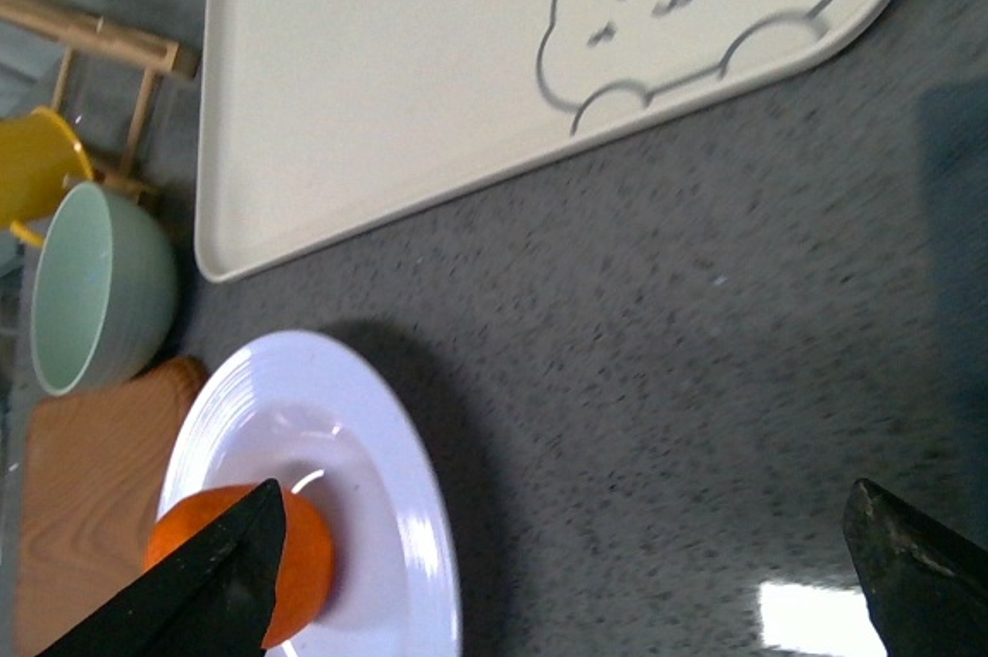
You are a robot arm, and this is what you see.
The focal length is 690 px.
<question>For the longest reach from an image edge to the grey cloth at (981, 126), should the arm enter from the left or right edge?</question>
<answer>Left.</answer>
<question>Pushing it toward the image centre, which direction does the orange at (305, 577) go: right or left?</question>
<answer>Right.</answer>
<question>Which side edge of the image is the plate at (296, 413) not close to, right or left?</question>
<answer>Right.</answer>
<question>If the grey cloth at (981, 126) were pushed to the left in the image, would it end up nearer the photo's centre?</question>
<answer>Yes.</answer>
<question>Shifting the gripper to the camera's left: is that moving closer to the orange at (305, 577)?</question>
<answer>Yes.</answer>
